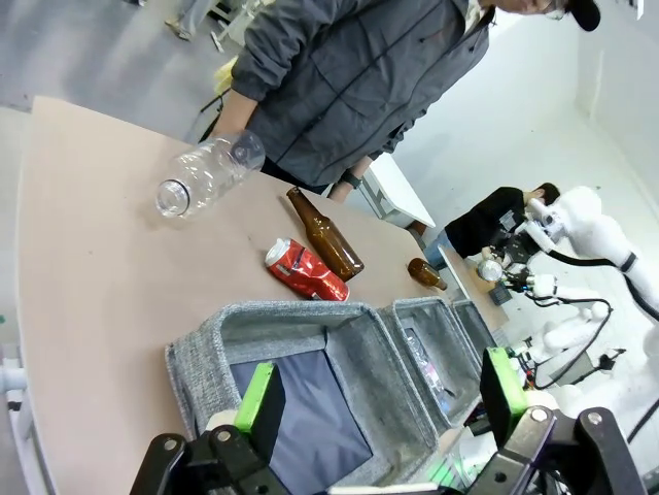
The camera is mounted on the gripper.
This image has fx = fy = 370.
<question>the brown bottle seen at (x=333, y=248) how wide
Answer in a sentence.</question>
<answer>Side to side, the width of the brown bottle seen at (x=333, y=248) is about 5.5 cm.</answer>
<question>Compute the real length of the brown bottle seen at (x=333, y=248). Answer in a sentence.</question>
<answer>The maximum extent of the brown bottle seen at (x=333, y=248) is roughly 19.3 cm.</answer>
<question>Camera-to-brown bottle seen at (x=333, y=248) range? Answer in a sentence.</question>
<answer>Along the camera's viewing axis, the brown bottle seen at (x=333, y=248) is 62.3 cm out.</answer>
